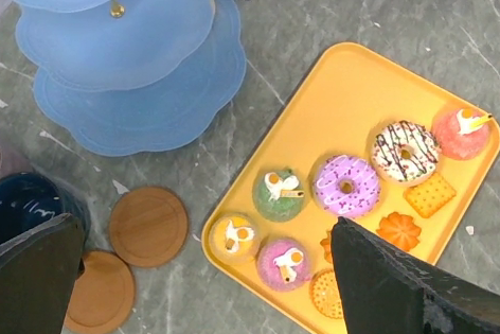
How far does the camera sit from the dark-blue mug at pixel (25, 198) (centimeters)? A rough figure will do. -> approximately 49 cm
left or right for the dark-blue mug at pixel (25, 198) -> left
